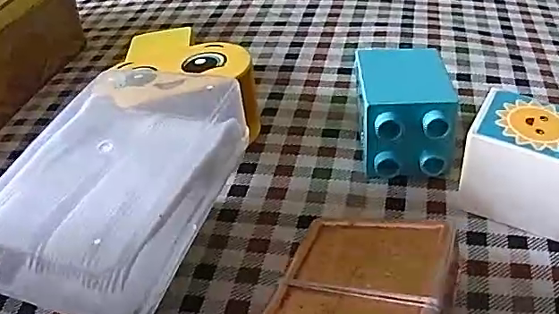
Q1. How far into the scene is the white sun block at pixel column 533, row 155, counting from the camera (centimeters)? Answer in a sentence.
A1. The camera sees the white sun block at pixel column 533, row 155 at a depth of 15.3 cm.

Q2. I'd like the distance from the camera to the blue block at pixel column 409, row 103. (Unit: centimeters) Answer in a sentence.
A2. Seen from the camera, the blue block at pixel column 409, row 103 lies at a depth of 17.4 cm.

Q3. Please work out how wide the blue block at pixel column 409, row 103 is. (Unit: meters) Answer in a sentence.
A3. A gripper closing on the blue block at pixel column 409, row 103 needs an opening of about 0.032 m.

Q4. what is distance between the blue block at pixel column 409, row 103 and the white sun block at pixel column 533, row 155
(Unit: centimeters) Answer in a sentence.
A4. distance from the blue block at pixel column 409, row 103 to the white sun block at pixel column 533, row 155 is roughly 4.4 cm

